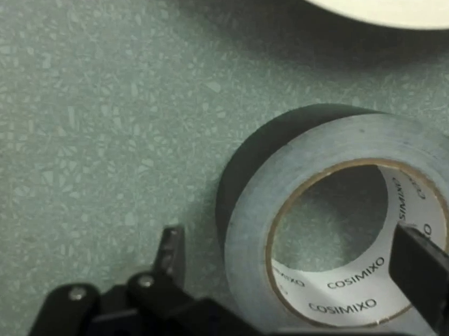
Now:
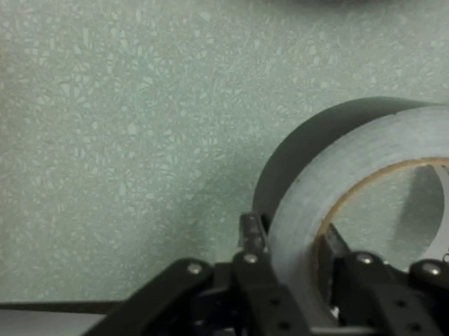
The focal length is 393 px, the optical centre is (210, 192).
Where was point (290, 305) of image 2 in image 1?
on the gripper
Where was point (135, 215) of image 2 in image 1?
hidden
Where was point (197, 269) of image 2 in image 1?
on the gripper
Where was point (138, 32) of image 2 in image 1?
[135, 108]
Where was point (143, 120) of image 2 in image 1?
[143, 209]
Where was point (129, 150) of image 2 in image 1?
[127, 244]
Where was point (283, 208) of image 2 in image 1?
moved
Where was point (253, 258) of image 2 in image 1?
on the gripper
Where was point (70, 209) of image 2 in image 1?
hidden
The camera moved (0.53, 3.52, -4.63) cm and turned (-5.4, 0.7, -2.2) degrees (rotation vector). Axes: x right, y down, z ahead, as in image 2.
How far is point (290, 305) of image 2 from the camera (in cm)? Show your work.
In image 1: it moves with the camera, so can't triangulate
Depth ≈ 9.7 cm
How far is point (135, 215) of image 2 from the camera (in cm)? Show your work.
In image 1: hidden, so can't triangulate
Depth ≈ 28.6 cm
